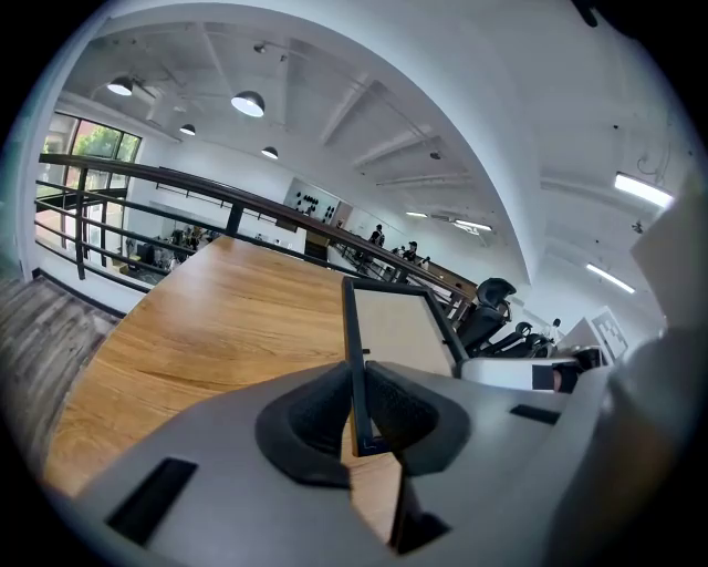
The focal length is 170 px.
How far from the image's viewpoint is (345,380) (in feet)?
0.314

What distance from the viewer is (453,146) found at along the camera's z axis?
3.645 ft

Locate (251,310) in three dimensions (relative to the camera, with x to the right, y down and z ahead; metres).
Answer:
(-0.237, 0.068, 0.350)

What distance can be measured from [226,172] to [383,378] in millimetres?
6365

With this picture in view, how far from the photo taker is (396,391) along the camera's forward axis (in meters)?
0.078

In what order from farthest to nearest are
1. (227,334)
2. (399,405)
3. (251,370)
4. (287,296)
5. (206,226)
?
(206,226), (287,296), (227,334), (251,370), (399,405)

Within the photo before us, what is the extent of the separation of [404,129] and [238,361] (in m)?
4.143

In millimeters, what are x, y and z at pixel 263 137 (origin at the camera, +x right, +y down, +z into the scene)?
(-2638, -4214, 3635)

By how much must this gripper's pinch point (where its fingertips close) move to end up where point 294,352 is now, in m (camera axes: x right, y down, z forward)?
(-0.125, 0.088, 0.196)

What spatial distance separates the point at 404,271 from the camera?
136.5 cm

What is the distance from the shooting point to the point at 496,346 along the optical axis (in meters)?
1.434

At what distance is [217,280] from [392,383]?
1.588 feet

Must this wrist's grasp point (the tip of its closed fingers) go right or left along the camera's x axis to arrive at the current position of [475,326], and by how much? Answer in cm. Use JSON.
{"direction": "right", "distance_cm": 56.5}

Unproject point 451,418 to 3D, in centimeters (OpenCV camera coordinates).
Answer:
(3.7, 5.1, 4.7)

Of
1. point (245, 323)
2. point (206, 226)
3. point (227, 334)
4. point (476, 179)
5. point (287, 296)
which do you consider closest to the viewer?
point (227, 334)

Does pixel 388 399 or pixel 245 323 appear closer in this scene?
pixel 388 399

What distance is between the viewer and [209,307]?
0.933 ft

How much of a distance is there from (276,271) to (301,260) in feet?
0.899

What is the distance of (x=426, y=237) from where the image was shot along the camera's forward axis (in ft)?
17.789

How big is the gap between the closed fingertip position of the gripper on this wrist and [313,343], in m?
0.278

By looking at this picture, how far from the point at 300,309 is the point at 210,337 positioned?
0.245 meters

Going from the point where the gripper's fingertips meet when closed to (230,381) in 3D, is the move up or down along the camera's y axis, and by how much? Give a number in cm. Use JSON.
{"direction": "down", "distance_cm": 9.2}

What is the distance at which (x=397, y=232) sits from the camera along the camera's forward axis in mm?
5481

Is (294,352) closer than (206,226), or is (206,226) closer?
(294,352)

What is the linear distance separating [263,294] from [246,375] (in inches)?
10.29

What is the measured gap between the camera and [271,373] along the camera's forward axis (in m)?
0.238
